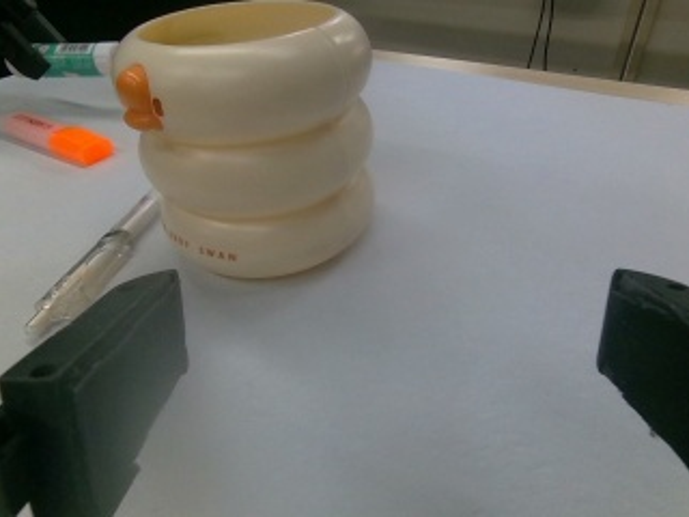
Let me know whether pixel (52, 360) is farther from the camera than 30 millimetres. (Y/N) Y
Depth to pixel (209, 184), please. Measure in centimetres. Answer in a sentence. Measured from the camera, pixel (209, 184) is 18 centimetres away.
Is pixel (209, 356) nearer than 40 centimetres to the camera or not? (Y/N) Y
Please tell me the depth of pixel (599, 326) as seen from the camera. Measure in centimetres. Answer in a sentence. The estimated depth of pixel (599, 326) from the camera is 18 centimetres.
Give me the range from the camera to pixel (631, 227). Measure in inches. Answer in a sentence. Looking through the camera, pixel (631, 227) is about 9 inches away.
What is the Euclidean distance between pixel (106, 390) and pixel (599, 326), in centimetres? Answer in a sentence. The 3D distance between pixel (106, 390) and pixel (599, 326) comes to 17 centimetres.
